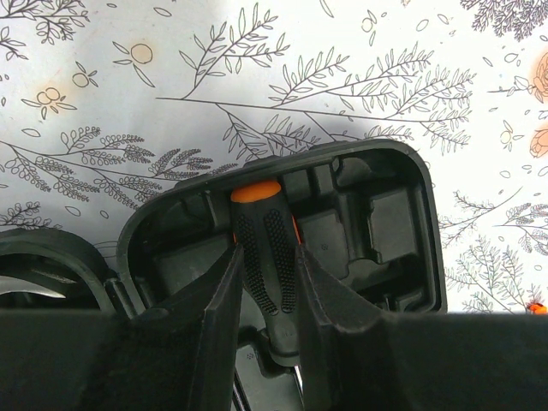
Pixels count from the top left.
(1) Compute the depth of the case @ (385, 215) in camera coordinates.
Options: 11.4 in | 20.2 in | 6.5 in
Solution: 6.5 in
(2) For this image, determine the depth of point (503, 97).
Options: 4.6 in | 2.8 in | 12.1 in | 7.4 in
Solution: 7.4 in
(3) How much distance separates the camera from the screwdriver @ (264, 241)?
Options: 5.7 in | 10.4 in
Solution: 5.7 in
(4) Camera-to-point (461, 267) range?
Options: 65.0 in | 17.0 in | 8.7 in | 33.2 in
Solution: 8.7 in
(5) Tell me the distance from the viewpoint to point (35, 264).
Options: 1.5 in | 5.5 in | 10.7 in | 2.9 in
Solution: 5.5 in
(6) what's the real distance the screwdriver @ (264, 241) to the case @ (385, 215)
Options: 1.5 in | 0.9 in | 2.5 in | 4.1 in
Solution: 2.5 in
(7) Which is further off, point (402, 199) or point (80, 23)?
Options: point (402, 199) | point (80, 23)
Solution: point (402, 199)
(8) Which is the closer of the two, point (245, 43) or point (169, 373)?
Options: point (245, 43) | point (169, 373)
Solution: point (169, 373)
